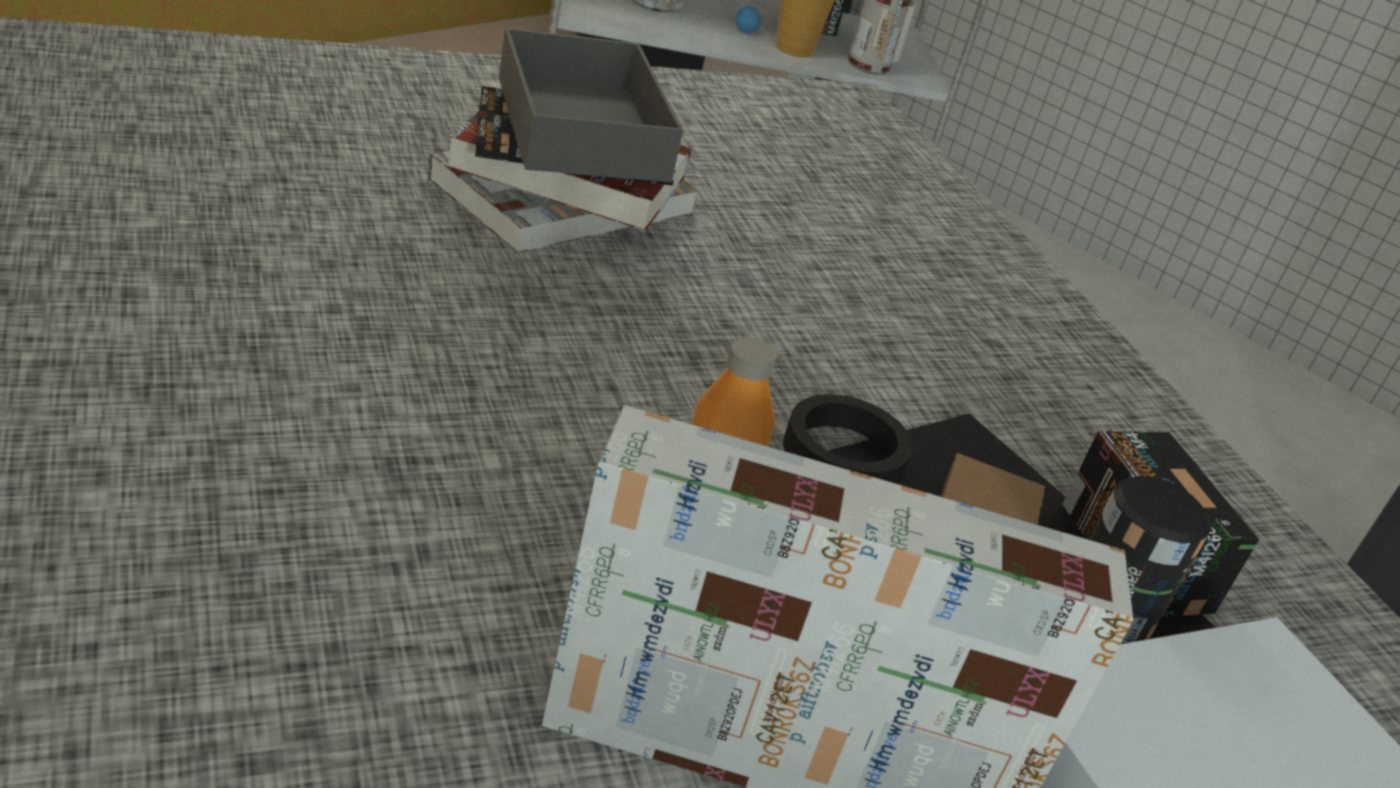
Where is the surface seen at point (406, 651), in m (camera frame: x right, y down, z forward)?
(-0.178, 0.156, 0.798)

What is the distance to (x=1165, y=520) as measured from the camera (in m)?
0.863

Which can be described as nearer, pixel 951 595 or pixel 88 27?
pixel 951 595

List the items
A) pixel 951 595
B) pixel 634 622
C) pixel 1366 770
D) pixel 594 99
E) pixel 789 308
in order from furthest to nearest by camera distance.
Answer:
pixel 594 99 > pixel 789 308 > pixel 1366 770 > pixel 634 622 > pixel 951 595

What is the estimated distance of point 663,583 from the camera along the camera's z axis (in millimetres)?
695

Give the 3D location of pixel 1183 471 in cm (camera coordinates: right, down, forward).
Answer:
(36.7, 5.9, 100.2)

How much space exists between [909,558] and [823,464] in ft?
0.241

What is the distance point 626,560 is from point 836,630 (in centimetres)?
11.6

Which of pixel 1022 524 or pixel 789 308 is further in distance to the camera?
pixel 789 308

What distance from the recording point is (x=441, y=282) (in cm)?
114.4

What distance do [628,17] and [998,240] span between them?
780 mm

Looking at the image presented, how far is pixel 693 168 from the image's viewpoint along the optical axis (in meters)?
1.441

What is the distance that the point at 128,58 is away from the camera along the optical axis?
1368 mm

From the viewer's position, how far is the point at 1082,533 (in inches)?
40.97

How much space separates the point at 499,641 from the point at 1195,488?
0.529 metres

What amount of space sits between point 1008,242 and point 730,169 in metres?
0.318

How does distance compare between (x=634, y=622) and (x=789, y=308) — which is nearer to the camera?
(x=634, y=622)

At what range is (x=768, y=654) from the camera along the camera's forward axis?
70.8cm

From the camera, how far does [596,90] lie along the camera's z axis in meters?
1.359

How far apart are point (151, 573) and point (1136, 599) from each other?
63.3 centimetres

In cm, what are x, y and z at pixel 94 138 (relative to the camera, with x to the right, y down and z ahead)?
(-56.0, -23.6, 121.9)

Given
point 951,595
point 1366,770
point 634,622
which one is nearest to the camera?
point 951,595

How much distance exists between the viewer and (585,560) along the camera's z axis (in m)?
0.697
